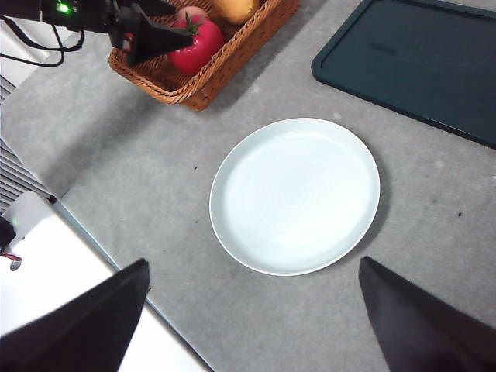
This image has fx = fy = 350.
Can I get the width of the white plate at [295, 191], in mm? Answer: It's about 183 millimetres across.
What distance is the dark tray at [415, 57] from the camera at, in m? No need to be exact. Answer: About 0.41 metres.
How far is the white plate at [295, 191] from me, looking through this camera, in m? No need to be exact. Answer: Its depth is about 0.38 metres.
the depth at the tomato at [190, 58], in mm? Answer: About 482 millimetres.
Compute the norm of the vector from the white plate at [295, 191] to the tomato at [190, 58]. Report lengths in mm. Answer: 246 millimetres or so.
